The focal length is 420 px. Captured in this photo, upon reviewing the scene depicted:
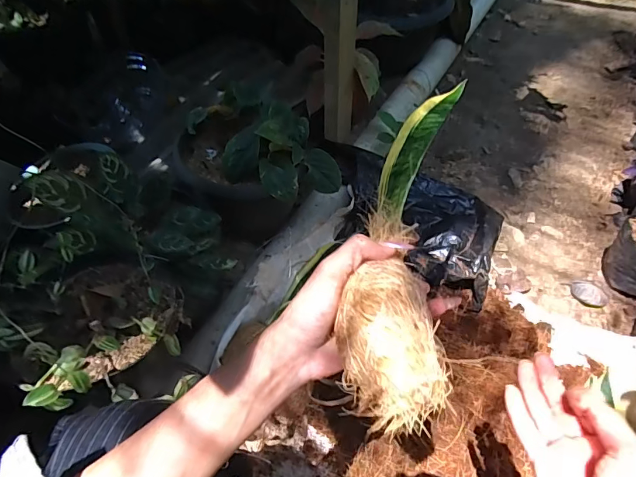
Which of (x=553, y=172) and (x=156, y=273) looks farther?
(x=553, y=172)

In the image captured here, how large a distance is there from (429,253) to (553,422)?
59.3 cm

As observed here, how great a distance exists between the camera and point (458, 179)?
1073 millimetres

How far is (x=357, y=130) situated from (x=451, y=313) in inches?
20.13

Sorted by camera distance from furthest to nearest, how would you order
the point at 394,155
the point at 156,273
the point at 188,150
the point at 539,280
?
1. the point at 539,280
2. the point at 188,150
3. the point at 156,273
4. the point at 394,155

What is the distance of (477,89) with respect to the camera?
131.1 cm

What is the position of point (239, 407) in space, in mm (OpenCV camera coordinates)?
(-48, 105, 262)

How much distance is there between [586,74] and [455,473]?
1.370 m

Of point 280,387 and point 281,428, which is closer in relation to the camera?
point 280,387

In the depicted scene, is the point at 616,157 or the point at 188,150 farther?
the point at 616,157

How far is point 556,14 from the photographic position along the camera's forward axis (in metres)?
1.693

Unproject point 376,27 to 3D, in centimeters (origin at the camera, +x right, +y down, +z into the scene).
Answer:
(13.9, -50.3, 100.6)

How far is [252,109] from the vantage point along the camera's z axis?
28.83 inches

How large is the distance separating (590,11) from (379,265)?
1997 mm

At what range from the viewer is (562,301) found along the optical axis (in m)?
0.843

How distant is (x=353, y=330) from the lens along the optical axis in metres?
0.251

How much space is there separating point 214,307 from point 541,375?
0.537m

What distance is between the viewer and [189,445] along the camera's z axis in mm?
251

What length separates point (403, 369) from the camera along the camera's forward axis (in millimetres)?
227

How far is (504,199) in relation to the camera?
1036 millimetres

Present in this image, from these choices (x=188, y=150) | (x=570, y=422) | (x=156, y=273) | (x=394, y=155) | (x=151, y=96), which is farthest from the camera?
(x=151, y=96)

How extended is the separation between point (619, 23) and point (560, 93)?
0.687 m

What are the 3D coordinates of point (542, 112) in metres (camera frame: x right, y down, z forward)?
(0.672, -0.377, 1.262)
